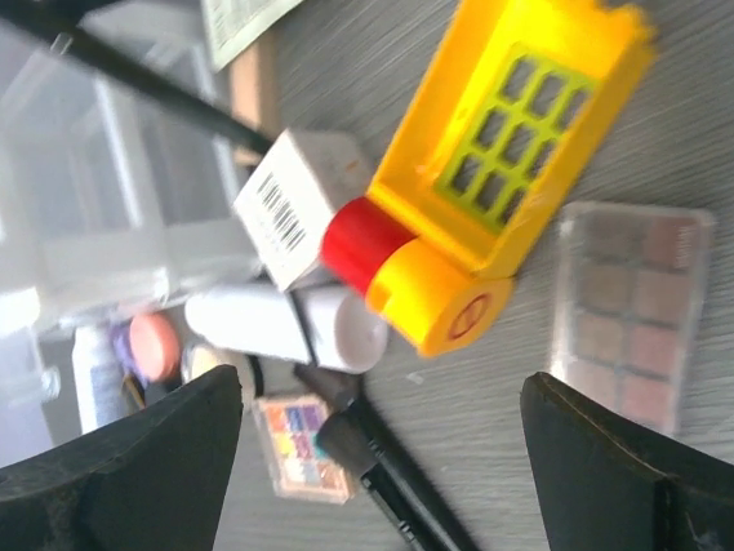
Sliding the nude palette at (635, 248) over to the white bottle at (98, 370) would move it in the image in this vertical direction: down.
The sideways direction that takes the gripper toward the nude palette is right.
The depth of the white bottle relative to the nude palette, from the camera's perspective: farther.
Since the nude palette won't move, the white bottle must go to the right in the image to meet it.
